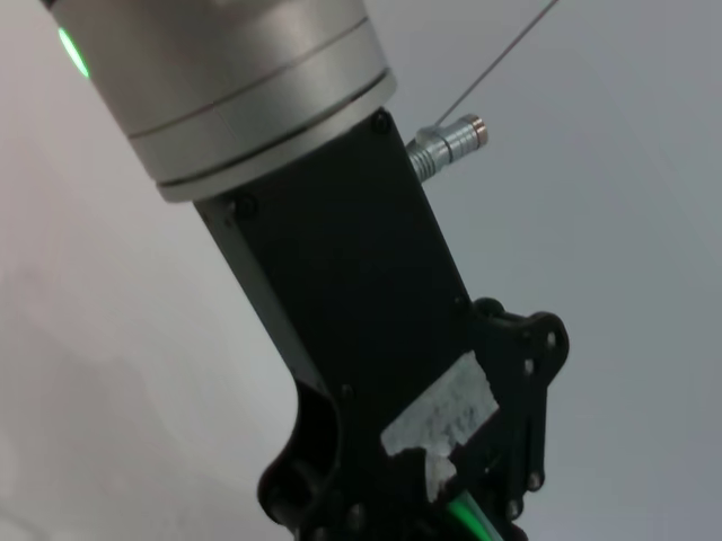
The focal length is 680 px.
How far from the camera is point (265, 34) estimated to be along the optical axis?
0.326 feet

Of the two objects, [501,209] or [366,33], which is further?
[501,209]

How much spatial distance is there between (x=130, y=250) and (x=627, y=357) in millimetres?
271

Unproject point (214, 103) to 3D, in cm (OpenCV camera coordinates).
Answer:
(-2.3, -2.5, 10.1)

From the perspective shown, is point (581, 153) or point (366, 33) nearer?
point (366, 33)

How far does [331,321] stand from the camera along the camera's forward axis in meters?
0.119

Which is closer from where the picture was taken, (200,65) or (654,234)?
(200,65)

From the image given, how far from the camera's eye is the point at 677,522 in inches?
14.47

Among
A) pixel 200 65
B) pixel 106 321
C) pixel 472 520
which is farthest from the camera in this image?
pixel 106 321

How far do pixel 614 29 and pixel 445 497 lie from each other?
1.102ft

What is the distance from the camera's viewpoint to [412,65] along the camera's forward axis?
0.456 m

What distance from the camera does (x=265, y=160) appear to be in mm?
103

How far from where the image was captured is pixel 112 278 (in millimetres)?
304

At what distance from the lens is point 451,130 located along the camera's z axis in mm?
138

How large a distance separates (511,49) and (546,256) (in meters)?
0.129

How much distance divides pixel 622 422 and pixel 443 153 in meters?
0.304

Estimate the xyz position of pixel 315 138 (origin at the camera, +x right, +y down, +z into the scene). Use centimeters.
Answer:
(-0.8, -2.0, 10.3)

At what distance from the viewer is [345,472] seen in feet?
0.405

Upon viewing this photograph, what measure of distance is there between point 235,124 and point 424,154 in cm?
4.4

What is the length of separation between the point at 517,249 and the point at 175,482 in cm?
24.2

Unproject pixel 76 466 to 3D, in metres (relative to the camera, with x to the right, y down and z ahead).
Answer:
(-0.110, 0.073, 0.260)

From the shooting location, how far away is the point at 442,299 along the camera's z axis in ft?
0.422

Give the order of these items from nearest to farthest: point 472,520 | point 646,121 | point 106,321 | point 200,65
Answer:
point 200,65 → point 472,520 → point 106,321 → point 646,121
